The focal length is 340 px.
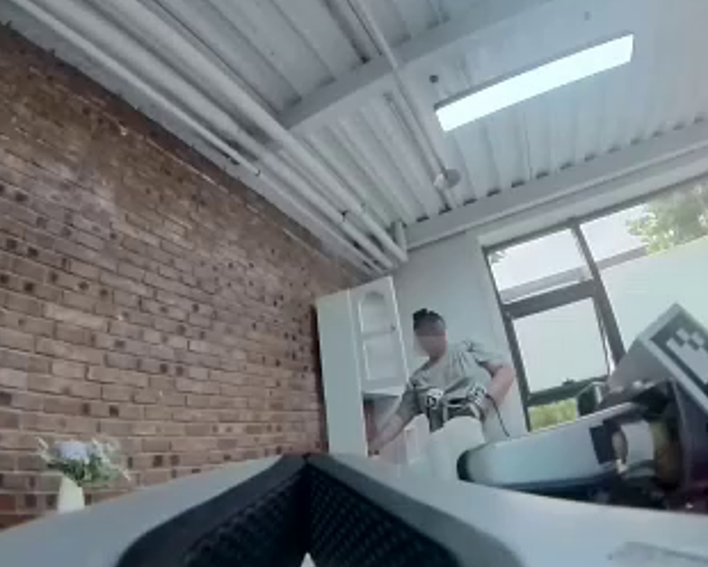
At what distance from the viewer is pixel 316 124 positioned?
1977mm

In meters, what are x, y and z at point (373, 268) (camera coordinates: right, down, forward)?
(0.200, -0.152, 3.544)

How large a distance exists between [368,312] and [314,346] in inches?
17.59

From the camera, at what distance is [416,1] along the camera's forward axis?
5.033ft

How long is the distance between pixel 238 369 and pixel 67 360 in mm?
830

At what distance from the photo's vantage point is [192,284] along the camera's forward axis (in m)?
1.467

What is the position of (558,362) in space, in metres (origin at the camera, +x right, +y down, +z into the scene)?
(1.890, 0.702, 3.005)

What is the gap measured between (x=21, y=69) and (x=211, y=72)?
0.803 metres

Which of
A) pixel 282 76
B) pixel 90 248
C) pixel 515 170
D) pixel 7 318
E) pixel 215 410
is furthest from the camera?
pixel 515 170

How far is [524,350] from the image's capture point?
10.328 feet

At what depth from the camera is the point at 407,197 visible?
3.181 meters

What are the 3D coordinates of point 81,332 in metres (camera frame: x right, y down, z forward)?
(-0.902, 0.164, 0.926)

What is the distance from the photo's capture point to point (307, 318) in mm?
2316

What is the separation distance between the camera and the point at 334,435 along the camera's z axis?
2.024 meters

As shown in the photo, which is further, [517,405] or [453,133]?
[517,405]

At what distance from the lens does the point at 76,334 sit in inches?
35.82

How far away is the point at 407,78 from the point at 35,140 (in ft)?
5.853

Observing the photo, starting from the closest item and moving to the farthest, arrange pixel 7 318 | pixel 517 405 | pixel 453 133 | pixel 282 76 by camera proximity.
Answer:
pixel 7 318, pixel 282 76, pixel 453 133, pixel 517 405

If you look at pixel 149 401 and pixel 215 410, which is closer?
pixel 149 401

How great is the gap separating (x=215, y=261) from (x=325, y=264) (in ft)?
4.184

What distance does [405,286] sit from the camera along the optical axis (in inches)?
138.37

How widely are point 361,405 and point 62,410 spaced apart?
1565 mm
